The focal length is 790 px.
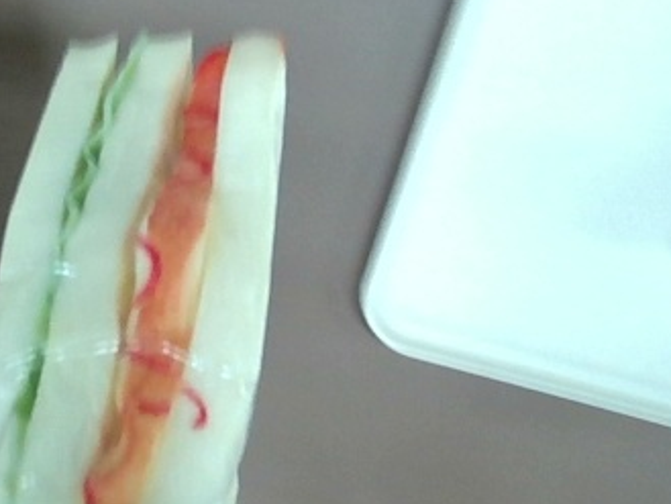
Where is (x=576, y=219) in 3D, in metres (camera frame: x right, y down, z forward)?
(0.124, -0.018, 0.438)

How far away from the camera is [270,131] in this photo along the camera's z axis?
6.46 inches

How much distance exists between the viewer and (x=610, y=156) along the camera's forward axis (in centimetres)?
42.6

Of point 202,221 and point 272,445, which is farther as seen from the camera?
point 272,445

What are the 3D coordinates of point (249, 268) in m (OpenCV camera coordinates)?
(-0.016, 0.003, 0.146)

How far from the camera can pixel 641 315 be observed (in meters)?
0.460

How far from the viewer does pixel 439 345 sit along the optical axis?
18.17 inches

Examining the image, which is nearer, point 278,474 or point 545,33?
point 545,33

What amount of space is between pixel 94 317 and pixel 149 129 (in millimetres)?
44

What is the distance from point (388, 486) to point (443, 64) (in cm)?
25.3

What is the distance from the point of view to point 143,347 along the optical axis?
12.9 cm

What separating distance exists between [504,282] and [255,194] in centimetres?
31.5

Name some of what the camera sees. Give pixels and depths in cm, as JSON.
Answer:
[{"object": "sandwich", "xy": [137, 349], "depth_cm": 12.9}, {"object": "tray", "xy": [580, 166], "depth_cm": 42.7}]

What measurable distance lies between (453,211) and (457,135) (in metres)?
0.041

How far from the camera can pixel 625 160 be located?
0.428 m

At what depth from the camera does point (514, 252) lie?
443 mm

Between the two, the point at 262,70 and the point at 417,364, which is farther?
the point at 417,364

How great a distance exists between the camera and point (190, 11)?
391 millimetres
